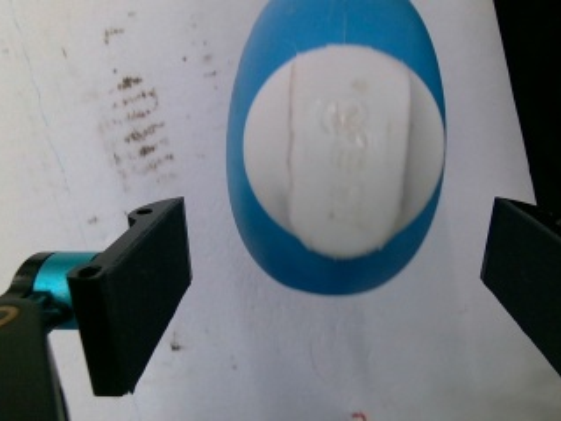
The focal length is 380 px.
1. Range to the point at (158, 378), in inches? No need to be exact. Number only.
11
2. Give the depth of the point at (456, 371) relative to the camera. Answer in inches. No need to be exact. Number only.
10
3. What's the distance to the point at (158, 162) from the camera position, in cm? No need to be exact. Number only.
26
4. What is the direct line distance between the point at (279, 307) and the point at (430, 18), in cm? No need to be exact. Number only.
21
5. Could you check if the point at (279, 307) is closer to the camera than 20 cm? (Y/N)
N
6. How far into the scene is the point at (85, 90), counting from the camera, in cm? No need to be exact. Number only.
26
